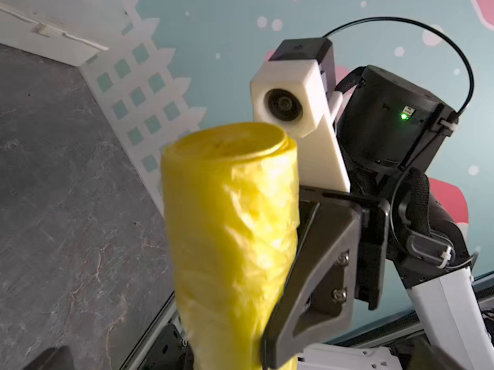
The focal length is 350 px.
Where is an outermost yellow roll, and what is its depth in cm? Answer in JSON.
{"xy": [230, 167], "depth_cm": 11.5}
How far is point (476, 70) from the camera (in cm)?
54.6
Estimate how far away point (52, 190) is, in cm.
44.7
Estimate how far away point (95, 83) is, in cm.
69.4
